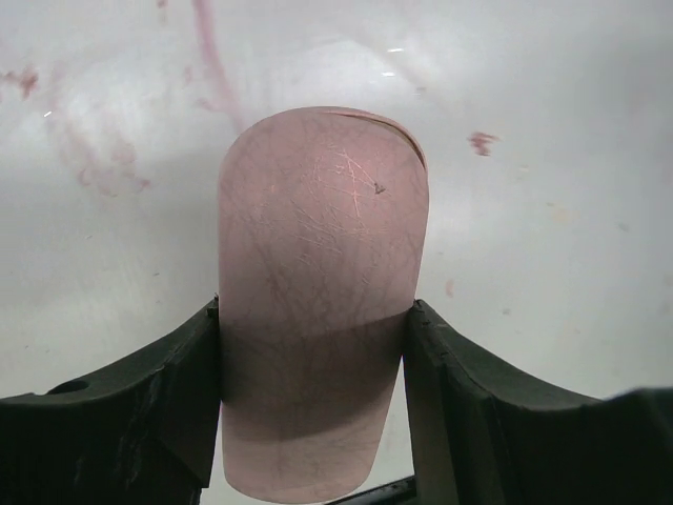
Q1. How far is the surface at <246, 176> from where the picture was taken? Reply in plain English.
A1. The estimated depth of the surface at <246, 176> from the camera is 9.9 centimeters.

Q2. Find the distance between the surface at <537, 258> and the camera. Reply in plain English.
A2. Measured from the camera, the surface at <537, 258> is 27.8 centimeters away.

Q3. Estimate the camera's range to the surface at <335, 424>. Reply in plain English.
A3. From the lens, the surface at <335, 424> is about 13.0 centimeters away.

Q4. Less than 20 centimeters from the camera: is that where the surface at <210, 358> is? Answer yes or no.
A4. Yes

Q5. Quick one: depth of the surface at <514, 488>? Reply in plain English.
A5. From the lens, the surface at <514, 488> is about 6.4 centimeters away.

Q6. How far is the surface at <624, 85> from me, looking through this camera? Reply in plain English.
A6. In this image, the depth of the surface at <624, 85> is roughly 26.0 centimeters.

